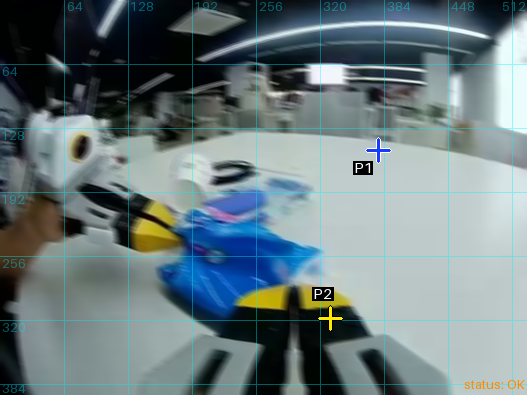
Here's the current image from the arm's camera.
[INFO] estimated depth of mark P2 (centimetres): 7.3
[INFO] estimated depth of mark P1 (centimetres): 64.8
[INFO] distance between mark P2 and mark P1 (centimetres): 71.0
